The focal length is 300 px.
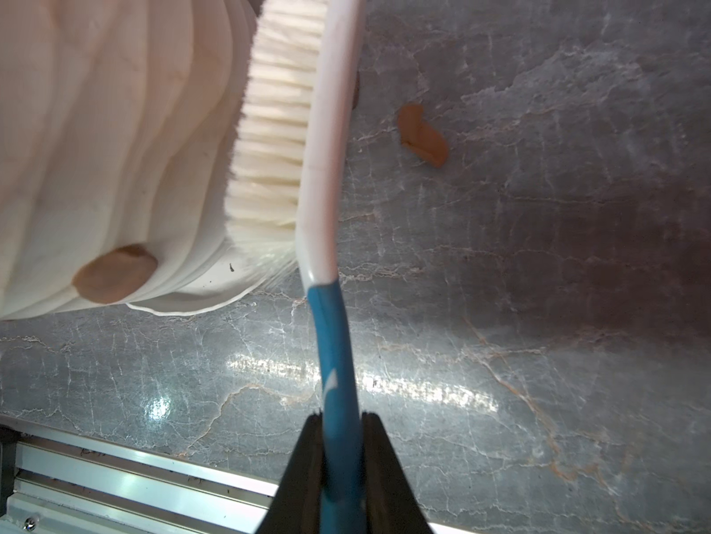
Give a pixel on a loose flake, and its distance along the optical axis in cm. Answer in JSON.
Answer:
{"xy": [422, 136], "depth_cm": 19.4}

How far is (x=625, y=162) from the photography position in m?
0.180

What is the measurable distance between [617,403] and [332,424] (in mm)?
193

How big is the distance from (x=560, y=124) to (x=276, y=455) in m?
0.272

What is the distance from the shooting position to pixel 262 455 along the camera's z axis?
8.39 inches

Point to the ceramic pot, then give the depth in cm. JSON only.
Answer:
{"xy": [57, 139], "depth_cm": 7.2}

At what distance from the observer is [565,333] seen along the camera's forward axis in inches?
7.29

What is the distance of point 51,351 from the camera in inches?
9.43

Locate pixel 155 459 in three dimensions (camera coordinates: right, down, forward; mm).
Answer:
(-157, 140, 227)

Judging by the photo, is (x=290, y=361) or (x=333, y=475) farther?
(x=290, y=361)

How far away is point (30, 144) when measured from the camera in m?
0.068

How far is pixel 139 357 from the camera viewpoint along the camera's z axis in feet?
0.744

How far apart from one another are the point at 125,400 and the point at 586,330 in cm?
32.9

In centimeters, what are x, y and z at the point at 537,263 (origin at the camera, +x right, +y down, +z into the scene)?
(10.9, -0.2, 18.7)

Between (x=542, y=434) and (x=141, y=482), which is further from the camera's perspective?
(x=141, y=482)

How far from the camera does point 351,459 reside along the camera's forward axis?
0.073 m

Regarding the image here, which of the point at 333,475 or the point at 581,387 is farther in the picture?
the point at 581,387

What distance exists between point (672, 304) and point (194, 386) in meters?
0.309

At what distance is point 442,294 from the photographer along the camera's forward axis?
0.638 feet

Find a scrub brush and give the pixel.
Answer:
(325,115)
